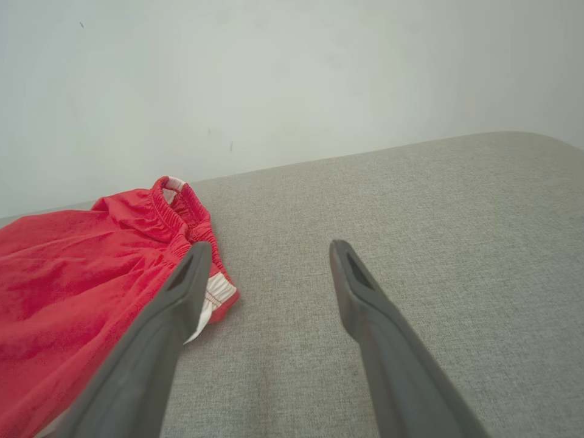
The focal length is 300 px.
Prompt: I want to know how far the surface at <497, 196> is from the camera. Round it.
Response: 0.27 metres

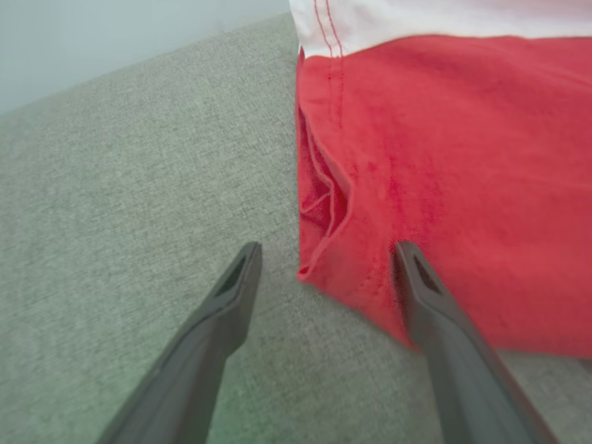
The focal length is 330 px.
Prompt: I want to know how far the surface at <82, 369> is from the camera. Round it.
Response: 0.09 metres

